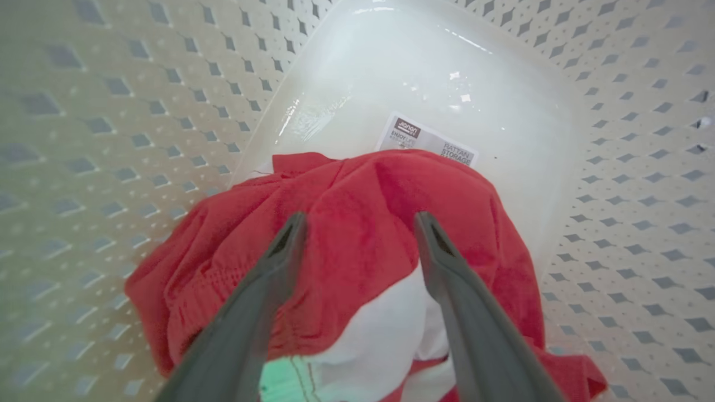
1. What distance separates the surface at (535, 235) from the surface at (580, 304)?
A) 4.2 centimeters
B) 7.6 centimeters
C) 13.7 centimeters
A
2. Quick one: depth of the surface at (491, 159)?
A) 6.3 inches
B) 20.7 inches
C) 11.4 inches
A
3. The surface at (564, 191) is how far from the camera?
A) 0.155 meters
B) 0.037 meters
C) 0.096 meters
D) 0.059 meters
A
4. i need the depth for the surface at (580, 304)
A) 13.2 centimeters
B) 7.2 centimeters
A
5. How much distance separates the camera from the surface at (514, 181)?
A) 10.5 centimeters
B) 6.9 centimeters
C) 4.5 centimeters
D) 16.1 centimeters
D
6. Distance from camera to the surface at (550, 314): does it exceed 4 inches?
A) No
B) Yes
B
